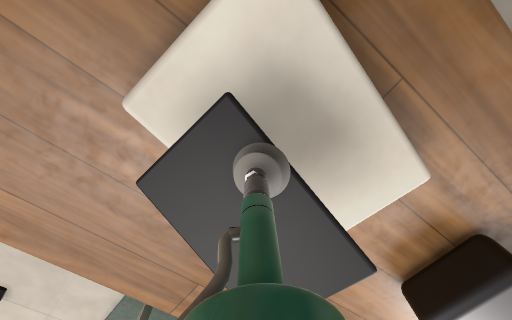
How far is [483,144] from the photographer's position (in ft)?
1.129

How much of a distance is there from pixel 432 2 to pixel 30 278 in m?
2.451

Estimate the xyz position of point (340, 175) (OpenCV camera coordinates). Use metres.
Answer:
(0.104, 0.019, 0.293)

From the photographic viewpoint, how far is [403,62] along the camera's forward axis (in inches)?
11.61

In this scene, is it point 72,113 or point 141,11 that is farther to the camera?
point 72,113

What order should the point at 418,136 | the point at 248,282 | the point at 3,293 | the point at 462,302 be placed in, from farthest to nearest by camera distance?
1. the point at 3,293
2. the point at 462,302
3. the point at 418,136
4. the point at 248,282

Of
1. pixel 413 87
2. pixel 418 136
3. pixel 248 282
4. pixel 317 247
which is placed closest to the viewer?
pixel 248 282

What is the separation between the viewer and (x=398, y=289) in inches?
18.68

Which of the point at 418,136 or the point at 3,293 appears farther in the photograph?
the point at 3,293

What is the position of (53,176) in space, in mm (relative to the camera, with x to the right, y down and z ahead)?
(-300, 24, 352)

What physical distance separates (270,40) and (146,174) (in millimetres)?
169

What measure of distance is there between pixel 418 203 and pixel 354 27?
0.291 m

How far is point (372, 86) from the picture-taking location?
0.822 feet

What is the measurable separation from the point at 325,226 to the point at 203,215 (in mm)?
100

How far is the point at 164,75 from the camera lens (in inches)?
9.43

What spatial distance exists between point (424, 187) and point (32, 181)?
599 mm

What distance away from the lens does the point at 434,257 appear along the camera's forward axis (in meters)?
0.439

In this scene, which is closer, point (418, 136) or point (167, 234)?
point (418, 136)

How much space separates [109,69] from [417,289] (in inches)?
23.43

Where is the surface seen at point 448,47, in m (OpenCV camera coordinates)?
(0.234, -0.137, 0.289)

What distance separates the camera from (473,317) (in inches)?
14.57

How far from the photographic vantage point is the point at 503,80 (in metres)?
0.306

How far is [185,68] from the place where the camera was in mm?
237
